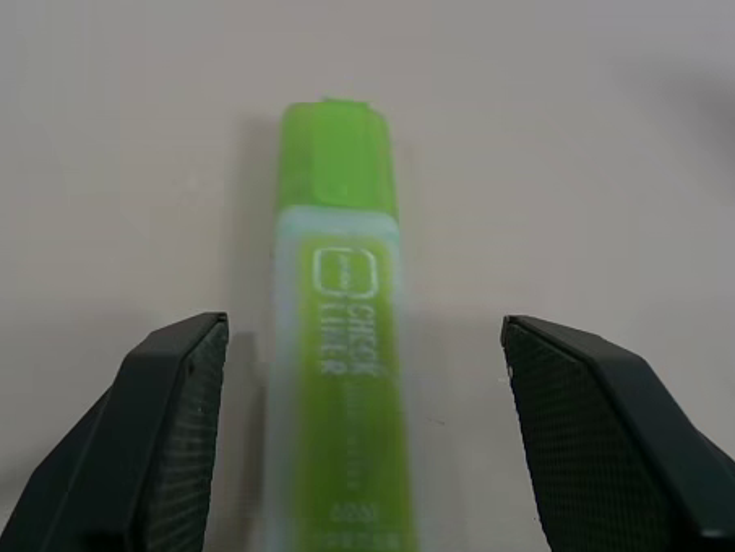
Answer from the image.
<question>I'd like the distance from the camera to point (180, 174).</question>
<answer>about 14.1 cm</answer>
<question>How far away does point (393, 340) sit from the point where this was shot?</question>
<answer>about 10.5 cm</answer>
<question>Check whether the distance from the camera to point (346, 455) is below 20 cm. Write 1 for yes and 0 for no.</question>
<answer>1</answer>
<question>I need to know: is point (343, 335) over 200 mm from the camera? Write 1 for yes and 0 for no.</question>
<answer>0</answer>
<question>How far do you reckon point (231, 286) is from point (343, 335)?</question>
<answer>about 3.5 cm</answer>
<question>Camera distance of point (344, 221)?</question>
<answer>about 11.9 cm</answer>
